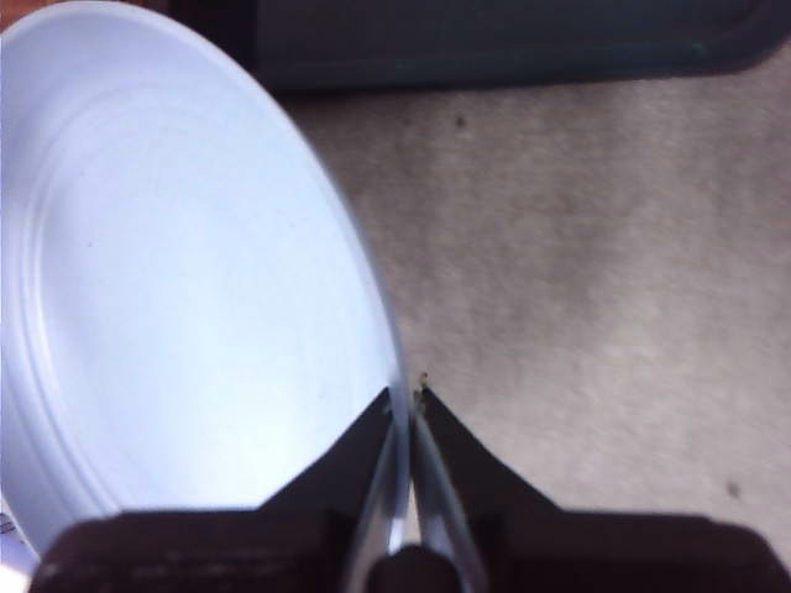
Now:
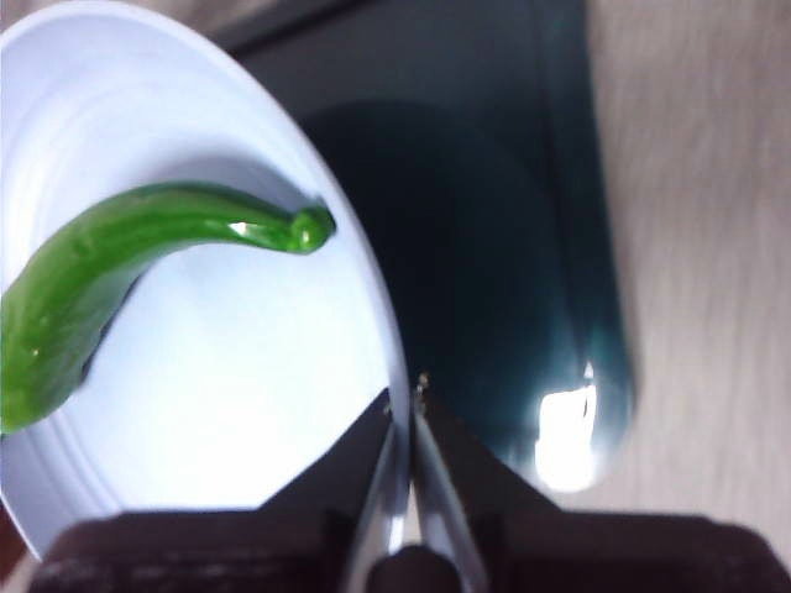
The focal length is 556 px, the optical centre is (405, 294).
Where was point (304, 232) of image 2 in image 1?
out of view
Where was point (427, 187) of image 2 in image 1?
out of view
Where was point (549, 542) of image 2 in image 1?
on the gripper
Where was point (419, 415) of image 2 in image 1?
on the gripper
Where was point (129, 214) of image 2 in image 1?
out of view
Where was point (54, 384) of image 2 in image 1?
out of view
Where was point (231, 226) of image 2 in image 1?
out of view
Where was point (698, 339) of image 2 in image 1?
out of view
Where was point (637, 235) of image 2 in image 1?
out of view
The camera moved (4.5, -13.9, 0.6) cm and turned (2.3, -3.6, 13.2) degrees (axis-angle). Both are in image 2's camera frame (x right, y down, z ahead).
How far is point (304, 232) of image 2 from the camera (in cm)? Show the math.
Same point in image 1: out of view, so can't triangulate
Depth ~ 13.4 cm
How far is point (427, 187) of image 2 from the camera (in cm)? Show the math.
Same point in image 1: out of view, so can't triangulate
Depth ~ 18.5 cm
